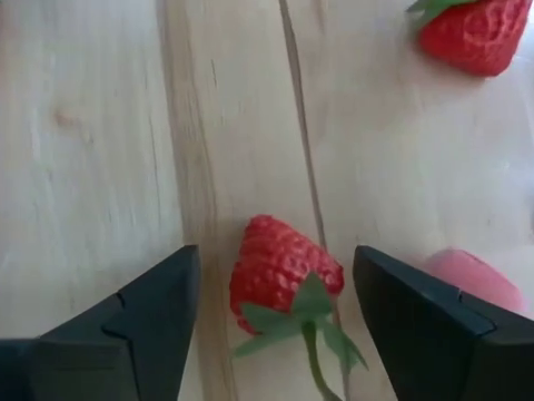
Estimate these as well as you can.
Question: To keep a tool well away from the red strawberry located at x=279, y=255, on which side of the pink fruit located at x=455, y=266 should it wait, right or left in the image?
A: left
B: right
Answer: B

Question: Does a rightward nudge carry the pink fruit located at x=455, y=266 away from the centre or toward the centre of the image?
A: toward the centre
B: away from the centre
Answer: B

